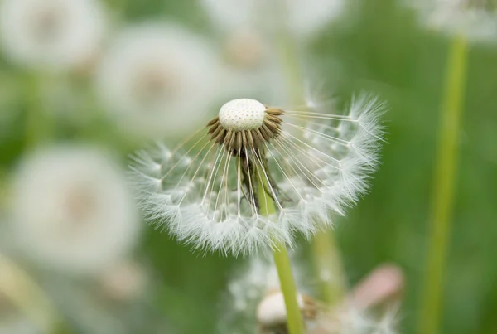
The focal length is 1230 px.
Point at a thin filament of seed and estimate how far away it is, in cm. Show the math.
Position in the image: (319, 115)
Edges: (285, 112), (356, 120)
Size in the image = √((356 − 285)² + (120 − 112)²) = 71 px
Real size ≈ 1.3 cm
Distance from the camera = focal length × real size ÷ size in the image = 1230 × 1.3 ÷ 71 = 22.5 cm
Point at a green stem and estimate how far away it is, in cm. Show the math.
Position in the image: (329, 267)
Edges: (323, 230), (335, 304)
Size in the image = √((335 − 323)² + (304 − 230)²) = 75 px
Real size ≈ 1.6 cm
Distance from the camera = focal length × real size ÷ size in the image = 1230 × 1.6 ÷ 75 = 26.2 cm
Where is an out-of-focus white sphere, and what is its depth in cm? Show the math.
Position in the image: (73, 209)
Edges: (23, 162), (123, 255)
Size in the image = √((123 − 23)² + (255 − 162)²) = 137 px
Real size ≈ 3.5 cm
Distance from the camera = focal length × real size ÷ size in the image = 1230 × 3.5 ÷ 137 = 31.4 cm
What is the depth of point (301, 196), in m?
0.203
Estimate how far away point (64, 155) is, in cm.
32.5
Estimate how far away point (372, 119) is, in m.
0.206
